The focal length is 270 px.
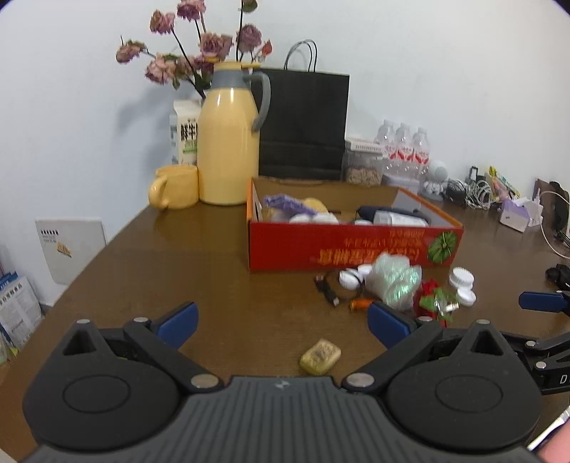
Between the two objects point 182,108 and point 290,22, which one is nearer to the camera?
point 182,108

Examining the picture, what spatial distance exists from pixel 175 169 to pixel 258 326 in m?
0.445

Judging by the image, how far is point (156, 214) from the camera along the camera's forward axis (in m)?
0.497

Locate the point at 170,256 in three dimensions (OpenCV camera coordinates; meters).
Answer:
(-0.163, 0.026, 0.358)

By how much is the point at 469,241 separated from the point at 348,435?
0.592 m

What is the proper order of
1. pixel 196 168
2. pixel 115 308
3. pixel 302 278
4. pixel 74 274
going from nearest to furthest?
1. pixel 115 308
2. pixel 302 278
3. pixel 196 168
4. pixel 74 274

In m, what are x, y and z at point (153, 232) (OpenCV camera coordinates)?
(-0.227, -0.009, 0.425)

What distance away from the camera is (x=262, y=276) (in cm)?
33.2

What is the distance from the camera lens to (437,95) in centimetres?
69.6

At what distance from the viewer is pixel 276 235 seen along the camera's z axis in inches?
12.31

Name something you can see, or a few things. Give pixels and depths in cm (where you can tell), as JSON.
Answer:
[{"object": "small yellow block", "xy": [320, 357], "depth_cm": 20.5}, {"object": "clear plastic bag", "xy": [392, 280]}, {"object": "yellow mug", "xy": [175, 187], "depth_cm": 51.0}, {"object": "red cardboard box", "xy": [353, 246], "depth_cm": 33.1}, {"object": "yellow thermos", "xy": [228, 150], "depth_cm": 51.4}, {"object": "red-green wrapper", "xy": [436, 299], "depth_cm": 23.9}]

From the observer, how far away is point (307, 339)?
9.42 inches

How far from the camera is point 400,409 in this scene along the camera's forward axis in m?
0.046

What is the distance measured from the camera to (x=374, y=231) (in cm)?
32.4

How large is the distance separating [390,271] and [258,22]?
76.2 centimetres

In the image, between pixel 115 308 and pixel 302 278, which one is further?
pixel 302 278

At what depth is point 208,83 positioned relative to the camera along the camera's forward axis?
56.8 centimetres

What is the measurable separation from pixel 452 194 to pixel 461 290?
0.625 m
